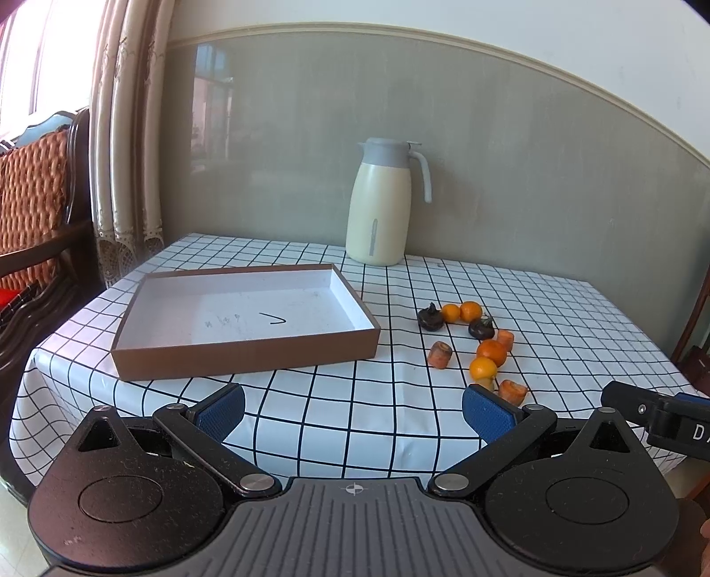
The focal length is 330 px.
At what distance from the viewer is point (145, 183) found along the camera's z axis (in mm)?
681

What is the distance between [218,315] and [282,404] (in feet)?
0.666

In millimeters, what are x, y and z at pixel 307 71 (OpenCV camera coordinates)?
(-111, -551, 633)

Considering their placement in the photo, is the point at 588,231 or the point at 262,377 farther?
the point at 588,231

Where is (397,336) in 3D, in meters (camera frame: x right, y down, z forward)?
(0.063, 0.045, 0.485)

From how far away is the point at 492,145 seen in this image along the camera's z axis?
2.241 ft

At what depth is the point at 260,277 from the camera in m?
0.542

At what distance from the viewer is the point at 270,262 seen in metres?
0.679

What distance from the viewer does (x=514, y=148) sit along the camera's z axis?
2.227 feet

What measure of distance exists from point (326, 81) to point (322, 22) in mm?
168

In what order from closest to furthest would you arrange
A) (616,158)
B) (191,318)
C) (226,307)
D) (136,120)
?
(191,318), (226,307), (136,120), (616,158)

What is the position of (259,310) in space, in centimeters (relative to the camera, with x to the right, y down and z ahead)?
(-14.6, 0.8, 49.8)

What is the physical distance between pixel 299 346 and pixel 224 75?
0.723 metres

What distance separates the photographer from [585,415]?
1.117ft

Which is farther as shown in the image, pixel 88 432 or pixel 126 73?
pixel 126 73

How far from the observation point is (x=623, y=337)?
53.7 cm

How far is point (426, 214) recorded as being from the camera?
0.773 metres

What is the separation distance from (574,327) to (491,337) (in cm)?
24.1

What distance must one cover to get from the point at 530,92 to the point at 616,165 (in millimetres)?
334

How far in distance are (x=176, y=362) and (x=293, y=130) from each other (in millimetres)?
607

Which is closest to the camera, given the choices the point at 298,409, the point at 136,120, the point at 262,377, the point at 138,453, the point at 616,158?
the point at 138,453

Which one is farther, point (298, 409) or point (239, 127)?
point (239, 127)

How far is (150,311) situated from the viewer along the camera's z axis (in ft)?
1.460
